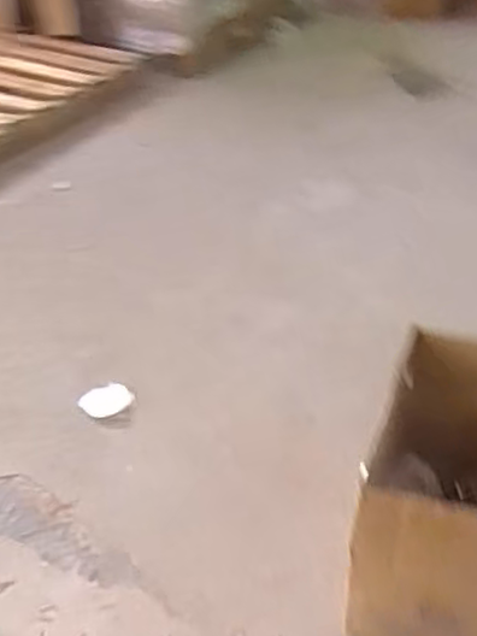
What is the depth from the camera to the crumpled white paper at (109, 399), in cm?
156.7
